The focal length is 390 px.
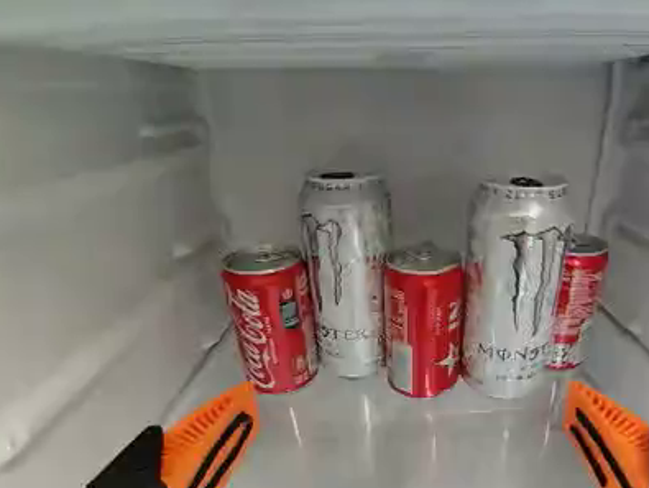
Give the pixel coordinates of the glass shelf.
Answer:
(377,470)

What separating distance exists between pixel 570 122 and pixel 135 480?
0.398m

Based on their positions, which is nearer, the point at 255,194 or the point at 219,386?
the point at 219,386

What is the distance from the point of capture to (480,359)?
0.839 feet

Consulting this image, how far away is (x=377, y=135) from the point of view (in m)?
0.374

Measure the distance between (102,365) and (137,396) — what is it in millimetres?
38

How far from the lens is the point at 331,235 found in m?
0.269

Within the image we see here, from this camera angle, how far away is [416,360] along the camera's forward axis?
0.854 ft

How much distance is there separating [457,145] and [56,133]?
0.286m

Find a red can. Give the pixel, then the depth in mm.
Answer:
[271, 326], 277 mm

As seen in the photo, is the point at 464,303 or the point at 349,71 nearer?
the point at 464,303

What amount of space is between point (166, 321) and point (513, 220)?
25.1 centimetres

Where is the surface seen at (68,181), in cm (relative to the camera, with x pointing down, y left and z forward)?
(-2.9, 12.7, 23.6)

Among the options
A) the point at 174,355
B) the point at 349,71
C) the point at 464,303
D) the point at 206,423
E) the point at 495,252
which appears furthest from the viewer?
the point at 349,71

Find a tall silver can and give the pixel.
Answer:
(345,281)

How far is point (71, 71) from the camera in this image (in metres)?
0.246

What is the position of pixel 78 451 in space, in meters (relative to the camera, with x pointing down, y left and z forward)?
(0.108, 0.126, 0.217)

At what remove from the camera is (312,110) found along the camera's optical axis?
0.378m

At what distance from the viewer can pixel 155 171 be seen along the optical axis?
312mm

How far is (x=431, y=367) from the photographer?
0.260m
